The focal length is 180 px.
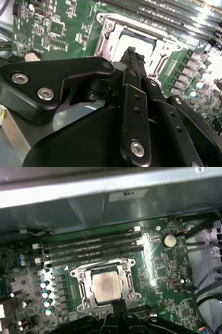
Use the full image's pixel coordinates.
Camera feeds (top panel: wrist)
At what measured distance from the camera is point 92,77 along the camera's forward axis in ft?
0.33

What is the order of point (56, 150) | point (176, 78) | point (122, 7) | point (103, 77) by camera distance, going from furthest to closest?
point (176, 78)
point (122, 7)
point (103, 77)
point (56, 150)

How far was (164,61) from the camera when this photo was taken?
0.21 m

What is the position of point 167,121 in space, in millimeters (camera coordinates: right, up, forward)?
(27, -18, 85)

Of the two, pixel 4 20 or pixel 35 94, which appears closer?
pixel 35 94

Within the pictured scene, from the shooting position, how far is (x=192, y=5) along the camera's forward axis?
175 millimetres

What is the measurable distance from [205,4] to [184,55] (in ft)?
0.19

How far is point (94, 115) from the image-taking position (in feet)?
0.26

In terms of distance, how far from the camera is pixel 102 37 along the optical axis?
201 mm

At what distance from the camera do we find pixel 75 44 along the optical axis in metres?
0.21

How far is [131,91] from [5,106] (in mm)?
57

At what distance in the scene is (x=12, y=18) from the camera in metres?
0.22

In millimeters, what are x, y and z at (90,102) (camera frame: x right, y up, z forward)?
(-12, -11, 108)

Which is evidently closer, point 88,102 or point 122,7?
point 88,102

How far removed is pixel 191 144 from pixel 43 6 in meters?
0.19

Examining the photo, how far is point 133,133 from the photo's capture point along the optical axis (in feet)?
0.23

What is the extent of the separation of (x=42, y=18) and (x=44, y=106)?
0.17 m
